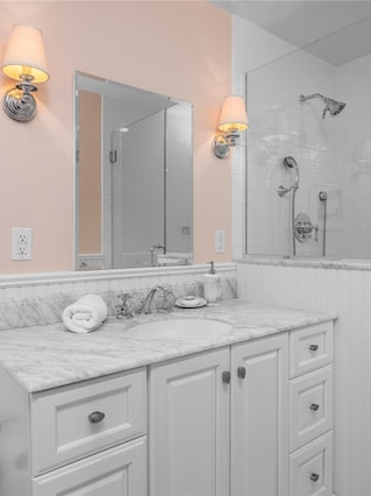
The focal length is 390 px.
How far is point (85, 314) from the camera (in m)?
1.401
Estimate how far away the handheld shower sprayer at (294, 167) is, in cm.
224.6
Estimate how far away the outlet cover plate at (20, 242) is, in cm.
148.2
